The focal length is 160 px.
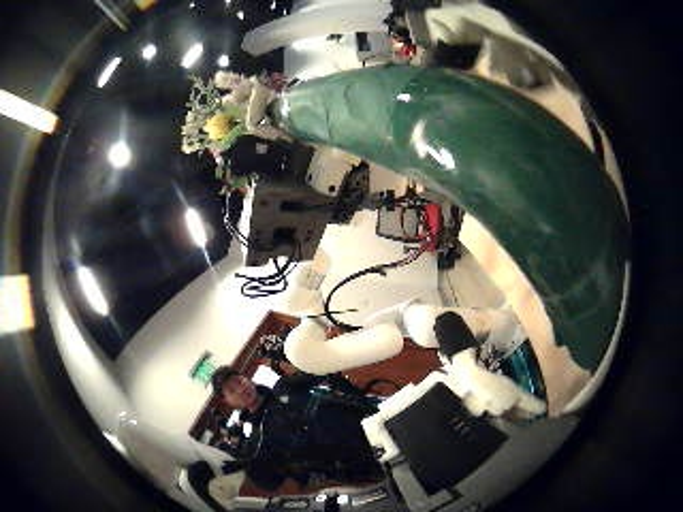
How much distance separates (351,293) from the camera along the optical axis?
6.657 ft

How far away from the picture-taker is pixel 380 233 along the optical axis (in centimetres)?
193.7

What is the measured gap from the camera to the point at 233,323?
1.659m

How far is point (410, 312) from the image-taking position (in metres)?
0.375

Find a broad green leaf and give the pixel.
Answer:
(470, 150)

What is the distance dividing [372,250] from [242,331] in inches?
78.38

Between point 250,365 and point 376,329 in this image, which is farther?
point 250,365

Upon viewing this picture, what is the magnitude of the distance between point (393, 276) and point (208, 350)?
8.056 feet

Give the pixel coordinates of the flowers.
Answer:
(218, 107)

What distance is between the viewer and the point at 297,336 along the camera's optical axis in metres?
0.364

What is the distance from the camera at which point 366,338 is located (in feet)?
1.172

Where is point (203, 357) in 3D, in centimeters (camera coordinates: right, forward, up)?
(-136.7, 118.8, -109.6)

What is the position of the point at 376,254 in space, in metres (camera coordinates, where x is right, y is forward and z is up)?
(0.592, 2.305, -0.042)

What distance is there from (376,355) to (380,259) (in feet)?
6.615

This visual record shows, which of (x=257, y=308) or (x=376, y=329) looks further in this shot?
(x=257, y=308)

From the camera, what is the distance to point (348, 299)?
1.947 meters

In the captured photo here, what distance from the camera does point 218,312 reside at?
69.78 inches

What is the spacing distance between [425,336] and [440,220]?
4.559 ft
